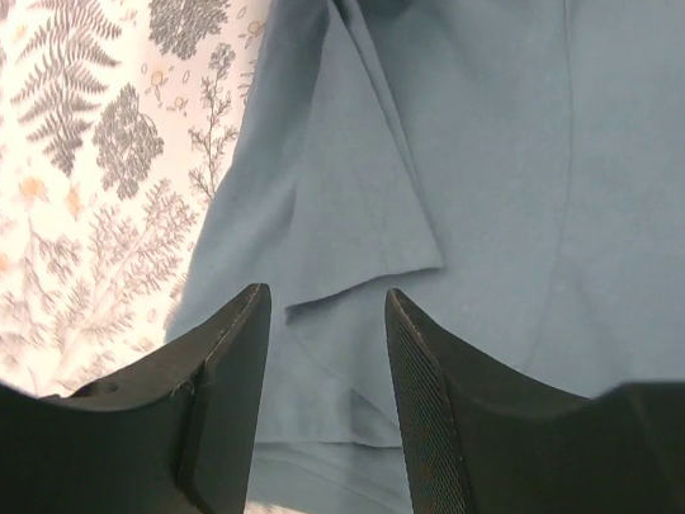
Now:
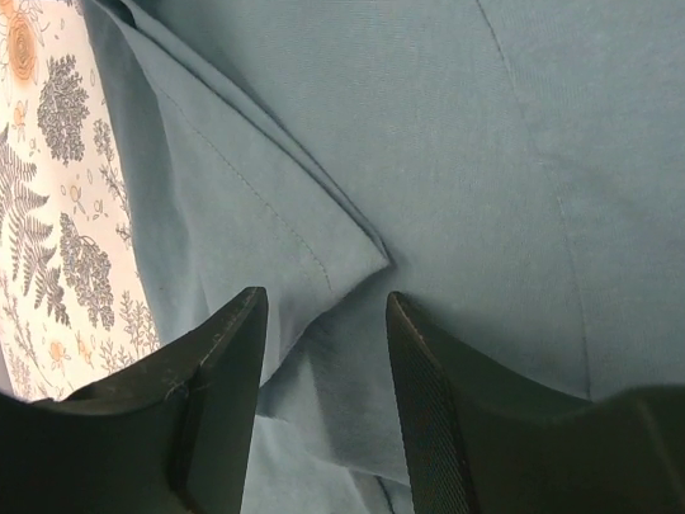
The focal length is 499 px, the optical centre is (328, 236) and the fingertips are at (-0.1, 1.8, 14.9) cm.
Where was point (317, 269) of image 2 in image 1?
[392, 247]
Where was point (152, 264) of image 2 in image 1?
[240, 178]
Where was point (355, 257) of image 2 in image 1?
[427, 249]
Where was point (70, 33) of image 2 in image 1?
out of view
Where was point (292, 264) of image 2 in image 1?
[374, 235]
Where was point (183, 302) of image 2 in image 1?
[246, 216]
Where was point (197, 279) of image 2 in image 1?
[279, 209]
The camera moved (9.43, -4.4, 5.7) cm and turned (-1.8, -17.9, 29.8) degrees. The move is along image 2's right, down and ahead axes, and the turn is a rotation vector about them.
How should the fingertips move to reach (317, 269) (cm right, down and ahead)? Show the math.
Same point in image 1: (392, 247)
Lens distortion: small
With the camera's turn undone = (392, 247) rotated by (1.8, 17.9, -29.8) degrees = (548, 153)
Parallax in x = 548 - 317 = 231 px
Pixels from centre = 548 - 328 = 220 px
Depth = (focal length · move right - pixels from centre · move ahead) / parallax = (499 · 9.43 - 220 · 5.7) / 231 = (4705.57 - 1254) / 231 = 3451.57 / 231 = 14.9 cm
Right of the camera = (x - centre x) · depth / focal length = (317 - 328) · 14.9 / 499 = -0.3 cm
Down from the camera = (y - centre y) · depth / focal length = (269 - 236) · 14.9 / 499 = 1.0 cm
Offset = (right, down, depth) - fingertips = (-0.3, 1.0, 14.9) - (-0.1, 1.8, 14.9) = (-0.2, -0.8, 0.0) cm
Between the fingers? maybe
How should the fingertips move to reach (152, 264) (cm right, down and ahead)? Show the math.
Same point in image 1: (240, 178)
Lens distortion: small
With the camera's turn undone = (240, 178) rotated by (1.8, 17.9, -29.8) degrees = (369, 175)
Parallax in x = 369 - 152 = 217 px
Pixels from centre = 369 - 328 = 41 px
Depth = (focal length · move right - pixels from centre · move ahead) / parallax = (499 · 9.43 - 41 · 5.7) / 217 = (4705.57 - 233.7) / 217 = 4471.87 / 217 = 20.6 cm
Right of the camera = (x - centre x) · depth / focal length = (152 - 328) · 20.6 / 499 = -7.3 cm
Down from the camera = (y - centre y) · depth / focal length = (264 - 236) · 20.6 / 499 = 1.2 cm
Offset = (right, down, depth) - fingertips = (-7.3, 1.2, 20.6) - (-0.1, 1.8, 14.9) = (-7.2, -0.6, 5.7) cm
Between the fingers? no
